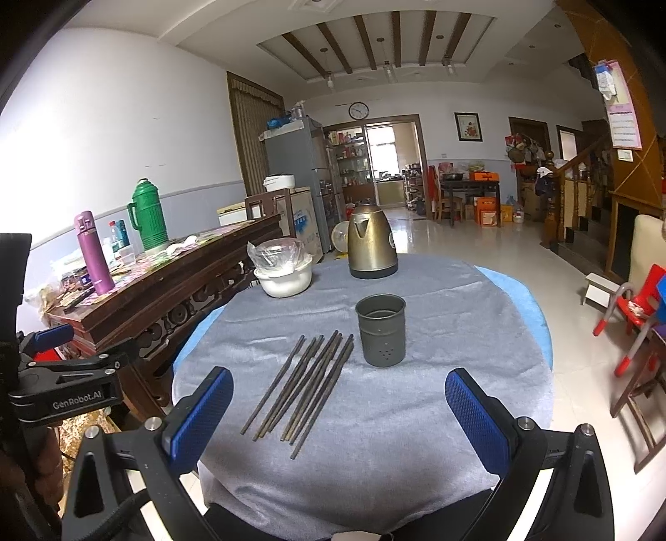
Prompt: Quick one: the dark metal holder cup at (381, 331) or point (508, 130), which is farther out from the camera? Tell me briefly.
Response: Point (508, 130) is the farther one.

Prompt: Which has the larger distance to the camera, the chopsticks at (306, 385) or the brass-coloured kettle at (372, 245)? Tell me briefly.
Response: That would be the brass-coloured kettle.

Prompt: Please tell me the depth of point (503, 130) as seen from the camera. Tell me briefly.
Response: Looks like 3308 millimetres.

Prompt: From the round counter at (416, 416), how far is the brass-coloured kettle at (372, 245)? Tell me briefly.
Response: approx 524 millimetres

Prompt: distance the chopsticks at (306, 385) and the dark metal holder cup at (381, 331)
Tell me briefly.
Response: I get 154 millimetres.

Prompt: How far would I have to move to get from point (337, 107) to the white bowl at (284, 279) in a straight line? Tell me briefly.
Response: Just about 4722 millimetres.

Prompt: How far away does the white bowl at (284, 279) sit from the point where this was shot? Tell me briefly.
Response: Approximately 713 millimetres.

